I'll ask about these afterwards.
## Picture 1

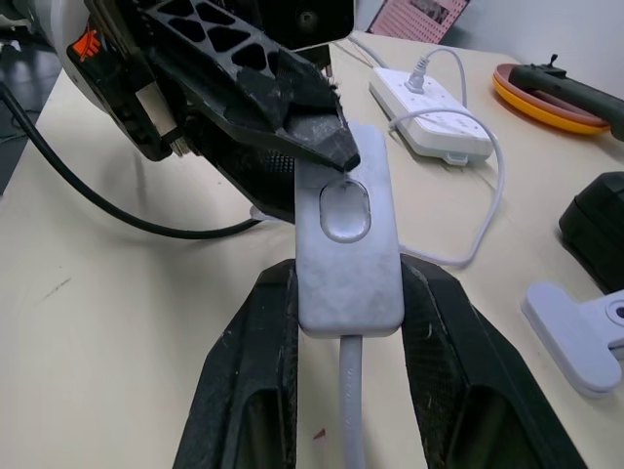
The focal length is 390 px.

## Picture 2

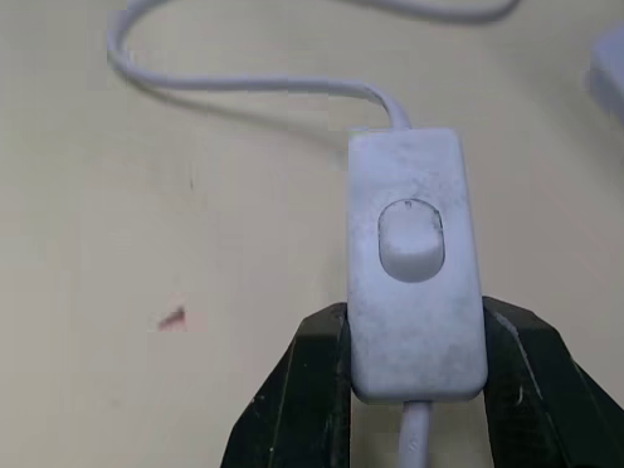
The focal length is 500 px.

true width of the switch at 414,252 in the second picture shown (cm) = 1
